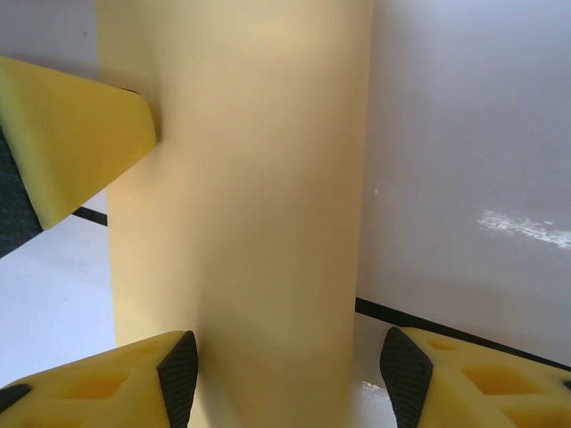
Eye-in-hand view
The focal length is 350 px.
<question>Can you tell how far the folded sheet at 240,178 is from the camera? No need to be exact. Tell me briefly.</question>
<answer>I'd estimate 9 centimetres.</answer>
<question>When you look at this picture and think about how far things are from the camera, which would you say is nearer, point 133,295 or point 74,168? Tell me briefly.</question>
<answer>I'd say point 74,168.</answer>
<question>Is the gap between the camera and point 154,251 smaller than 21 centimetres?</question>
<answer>Yep</answer>
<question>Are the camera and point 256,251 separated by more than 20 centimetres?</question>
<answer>Nope</answer>
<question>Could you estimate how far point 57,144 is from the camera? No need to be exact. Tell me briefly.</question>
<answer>Looks like 7 centimetres.</answer>
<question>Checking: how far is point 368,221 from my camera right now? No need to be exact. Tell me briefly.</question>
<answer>It's about 9 centimetres away.</answer>
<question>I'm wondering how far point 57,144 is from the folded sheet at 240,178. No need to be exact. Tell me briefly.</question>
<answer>4 centimetres</answer>
